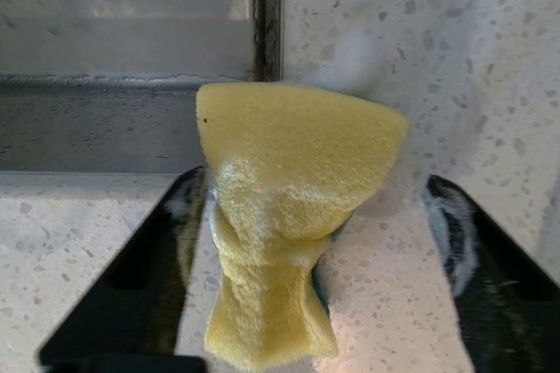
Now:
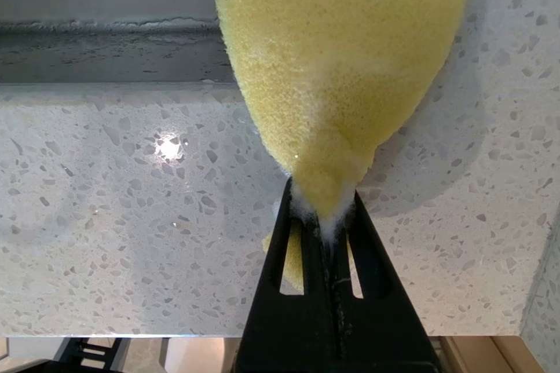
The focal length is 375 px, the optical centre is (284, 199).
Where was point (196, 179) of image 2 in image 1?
[202, 262]
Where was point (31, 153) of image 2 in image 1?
[57, 238]
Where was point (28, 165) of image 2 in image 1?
[54, 247]
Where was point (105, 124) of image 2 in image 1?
[125, 216]
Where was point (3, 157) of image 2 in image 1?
[32, 241]
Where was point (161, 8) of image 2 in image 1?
[169, 69]
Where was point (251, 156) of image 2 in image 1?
hidden
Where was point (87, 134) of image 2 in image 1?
[108, 223]
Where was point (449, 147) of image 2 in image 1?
[424, 240]
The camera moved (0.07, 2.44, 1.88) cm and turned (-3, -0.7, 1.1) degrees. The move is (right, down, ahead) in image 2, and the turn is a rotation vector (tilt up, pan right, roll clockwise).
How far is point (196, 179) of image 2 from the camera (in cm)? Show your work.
Same point in image 1: (202, 262)
Lens distortion: small
With the camera's turn undone = (202, 262) rotated by (3, 0.7, -1.1) degrees = (208, 243)
Disparity in y = 243 − 179 = 64 px
Pixels from centre = 243 − 199 = 44 px
Depth = (focal length × move down − pixels from centre × move ahead) / disparity = (375 × 2.44 − 44 × 1.88) / 64 = (915 − 82.72) / 64 = 832.28 / 64 = 13.0 cm
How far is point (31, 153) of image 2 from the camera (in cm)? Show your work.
Same point in image 1: (57, 238)
Lens distortion: small
With the camera's turn undone = (57, 238) rotated by (3, 0.7, -1.1) degrees = (65, 222)
Disparity in y = 222 − 153 = 69 px
Pixels from centre = 222 − 199 = 23 px
Depth = (focal length × move down − pixels from centre × move ahead) / disparity = (375 × 2.44 − 23 × 1.88) / 69 = (915 − 43.24) / 69 = 871.76 / 69 = 12.6 cm
